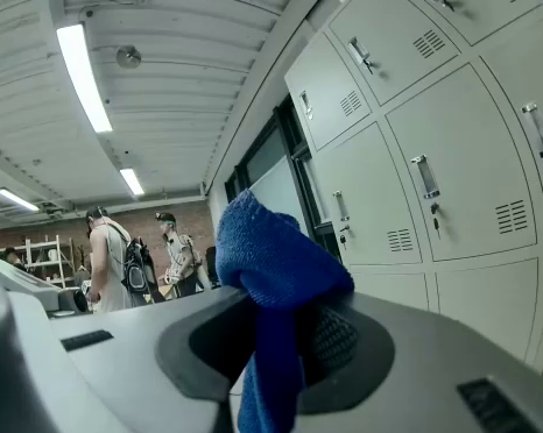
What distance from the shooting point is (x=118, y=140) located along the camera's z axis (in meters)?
1.954

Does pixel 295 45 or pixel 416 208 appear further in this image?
pixel 295 45

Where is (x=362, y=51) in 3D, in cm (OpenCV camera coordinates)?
(27.3, -48.7, 35.5)

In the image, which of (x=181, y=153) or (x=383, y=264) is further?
(x=181, y=153)

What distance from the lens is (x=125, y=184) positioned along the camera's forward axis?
274.0cm

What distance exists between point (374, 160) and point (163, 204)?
16.004 feet

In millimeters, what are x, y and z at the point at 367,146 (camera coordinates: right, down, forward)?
(281, -202, 447)

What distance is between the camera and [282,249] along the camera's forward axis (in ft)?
0.264

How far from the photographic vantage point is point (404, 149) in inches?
14.08

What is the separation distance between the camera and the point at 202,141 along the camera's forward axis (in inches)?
107.08

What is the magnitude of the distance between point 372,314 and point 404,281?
0.512 metres

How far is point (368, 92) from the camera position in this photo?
0.392m

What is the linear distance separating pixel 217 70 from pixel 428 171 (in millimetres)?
2070

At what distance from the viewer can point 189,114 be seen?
6.617 ft

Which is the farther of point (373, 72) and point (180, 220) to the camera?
point (180, 220)

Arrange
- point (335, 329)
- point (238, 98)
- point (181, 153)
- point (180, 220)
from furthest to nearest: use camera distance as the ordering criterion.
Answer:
point (180, 220) > point (181, 153) > point (238, 98) > point (335, 329)

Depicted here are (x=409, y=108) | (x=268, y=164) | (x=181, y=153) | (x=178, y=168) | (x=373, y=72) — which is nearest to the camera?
(x=409, y=108)

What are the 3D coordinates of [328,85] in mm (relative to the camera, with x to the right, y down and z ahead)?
(197, -457, 502)

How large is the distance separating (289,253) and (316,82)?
712 mm

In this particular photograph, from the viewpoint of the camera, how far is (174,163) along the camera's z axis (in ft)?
10.261

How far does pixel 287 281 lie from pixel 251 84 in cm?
220.0

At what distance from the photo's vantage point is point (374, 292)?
0.514 m

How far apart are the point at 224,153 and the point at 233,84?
127.0cm
